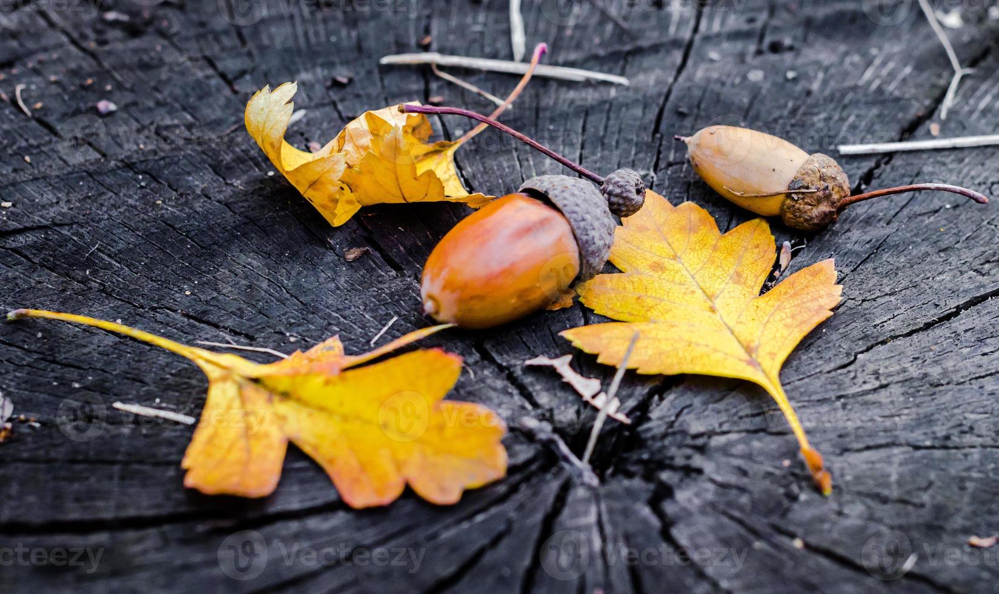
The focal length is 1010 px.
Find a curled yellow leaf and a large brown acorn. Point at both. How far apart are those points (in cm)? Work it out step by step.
Curled yellow leaf: pixel (358, 159), depth ≈ 15.8 cm
Large brown acorn: pixel (781, 177), depth ≈ 16.1 cm
Offset across the image ≈ 6.7 cm
Depth offset = 16.1 − 15.8 = 0.3 cm
Straight-line distance = √(offset across the image² + depth offset²) = √(6.7² + 0.3²) = 6.7 cm
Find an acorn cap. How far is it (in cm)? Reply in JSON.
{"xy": [580, 217], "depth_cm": 14.3}
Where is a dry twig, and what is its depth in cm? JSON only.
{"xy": [504, 66], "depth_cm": 20.5}
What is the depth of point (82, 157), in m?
0.175
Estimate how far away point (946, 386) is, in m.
0.138
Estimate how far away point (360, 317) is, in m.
0.147
